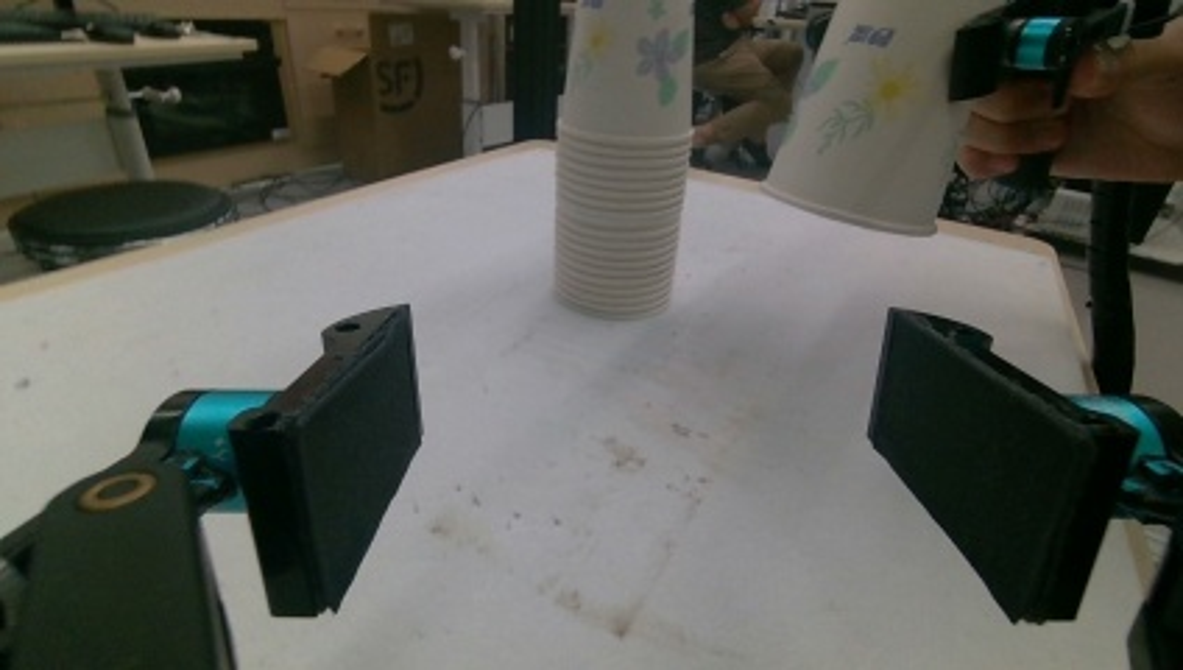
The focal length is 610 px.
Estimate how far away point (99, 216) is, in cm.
101.4
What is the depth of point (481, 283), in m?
0.38
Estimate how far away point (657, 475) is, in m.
0.23
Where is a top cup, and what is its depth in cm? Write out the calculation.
Location: (626, 93)
Edges: (567, 68), (690, 68)
Span in pixels = 690 - 567 = 123 px
Actual span ≈ 6.0 cm
Distance from the camera = focal length * actual span / span in pixels = 610 * 6.0 / 123 = 29.8 cm
